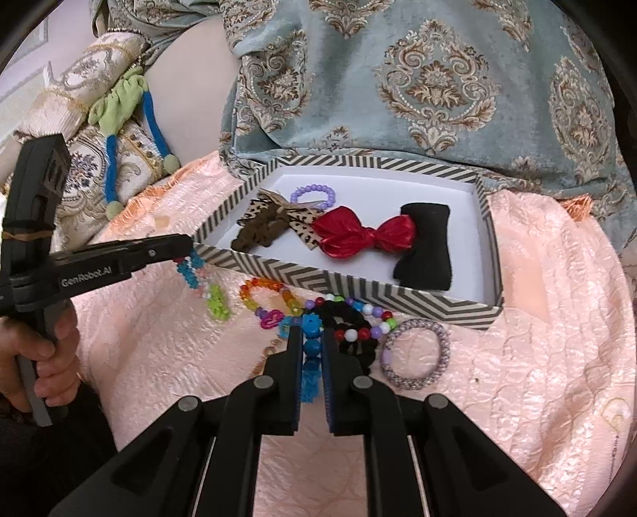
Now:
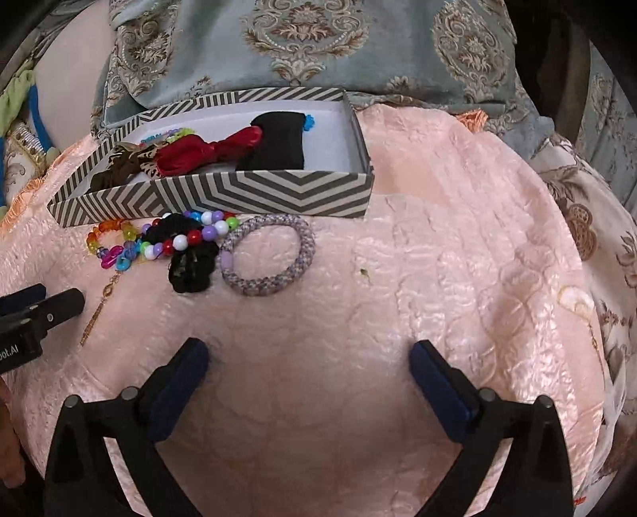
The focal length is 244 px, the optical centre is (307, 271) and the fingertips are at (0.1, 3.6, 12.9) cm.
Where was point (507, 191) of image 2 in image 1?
[597, 299]
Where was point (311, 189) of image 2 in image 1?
[456, 310]
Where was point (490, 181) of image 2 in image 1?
[586, 289]
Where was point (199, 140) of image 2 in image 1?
[355, 219]
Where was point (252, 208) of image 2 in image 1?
[406, 311]
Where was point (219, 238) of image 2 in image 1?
[382, 337]
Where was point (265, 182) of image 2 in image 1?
[425, 300]
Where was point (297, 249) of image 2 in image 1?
[438, 355]
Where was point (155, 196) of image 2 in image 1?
[324, 281]
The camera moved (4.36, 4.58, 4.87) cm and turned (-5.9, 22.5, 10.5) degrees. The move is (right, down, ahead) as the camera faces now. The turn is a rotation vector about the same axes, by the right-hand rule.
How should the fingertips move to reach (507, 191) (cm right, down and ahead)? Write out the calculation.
Match in image 1: (597, 299)
Lens distortion: too large to triangulate
Depth by eye ≈ 19.1 cm
Right of the camera ≈ 22.1 cm
Down from the camera ≈ -8.8 cm
Offset = (right, down, depth) − fingertips = (22.1, -8.8, 19.1) − (0.1, 3.6, 12.9) = (22.0, -12.4, 6.2) cm
Between the fingers? no
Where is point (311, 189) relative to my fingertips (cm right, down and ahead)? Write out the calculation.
Match in image 1: (456, 310)
Lens distortion: large, but it mostly cancels out here
Corrected for the turn = (456, 310) rotated by (5.9, -22.5, -10.5) degrees = (347, 265)
Disparity in y = 265 − 189 = 76 px
Pixels from centre = 265 − 271 = -6 px
Depth = (focal length × move down − pixels from centre × move ahead) ÷ disparity = (244 × 4.58 − (-6) × 4.87) ÷ 76 = (1117.52 − (-29.22)) ÷ 76 = 1146.74 ÷ 76 = 15.1 cm
Right of the camera ≈ 0.2 cm
Down from the camera ≈ -5.3 cm
Offset = (right, down, depth) − fingertips = (0.2, -5.3, 15.1) − (0.1, 3.6, 12.9) = (0.1, -8.9, 2.2) cm
Between the fingers? no
